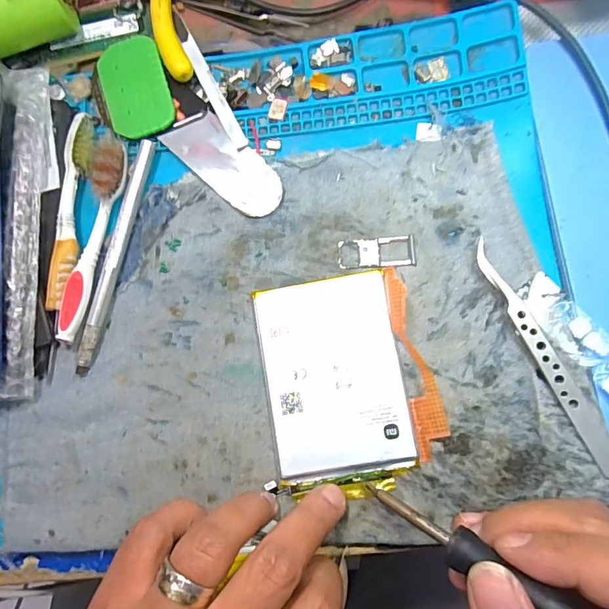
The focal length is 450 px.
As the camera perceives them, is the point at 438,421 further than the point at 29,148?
No

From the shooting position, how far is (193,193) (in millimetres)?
240

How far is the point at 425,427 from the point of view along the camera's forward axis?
0.675 ft

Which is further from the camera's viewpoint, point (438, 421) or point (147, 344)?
point (147, 344)

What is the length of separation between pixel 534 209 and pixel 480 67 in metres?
0.078

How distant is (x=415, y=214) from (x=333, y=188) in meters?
0.044

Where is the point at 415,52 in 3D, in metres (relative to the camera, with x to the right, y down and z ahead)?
(0.059, -0.134, 0.238)

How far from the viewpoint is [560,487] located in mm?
197

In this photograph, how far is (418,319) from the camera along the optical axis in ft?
0.724

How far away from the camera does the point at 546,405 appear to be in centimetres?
20.4

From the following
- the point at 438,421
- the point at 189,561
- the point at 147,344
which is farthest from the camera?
the point at 147,344

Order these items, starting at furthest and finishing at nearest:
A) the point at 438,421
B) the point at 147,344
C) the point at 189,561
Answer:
the point at 147,344 > the point at 438,421 > the point at 189,561

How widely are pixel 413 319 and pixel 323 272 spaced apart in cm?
5.0

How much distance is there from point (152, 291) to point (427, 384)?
14.5 cm

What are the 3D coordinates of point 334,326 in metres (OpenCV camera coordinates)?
(0.015, 0.011, 0.219)

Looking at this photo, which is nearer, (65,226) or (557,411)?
(557,411)

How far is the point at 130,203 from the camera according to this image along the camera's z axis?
0.236 meters

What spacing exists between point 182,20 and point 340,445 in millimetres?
249

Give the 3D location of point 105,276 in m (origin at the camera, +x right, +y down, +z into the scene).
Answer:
(-0.101, -0.014, 0.229)

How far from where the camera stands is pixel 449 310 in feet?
0.719

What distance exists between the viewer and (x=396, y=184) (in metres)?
0.233

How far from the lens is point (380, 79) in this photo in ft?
0.787

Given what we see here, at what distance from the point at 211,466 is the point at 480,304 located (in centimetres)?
15.2
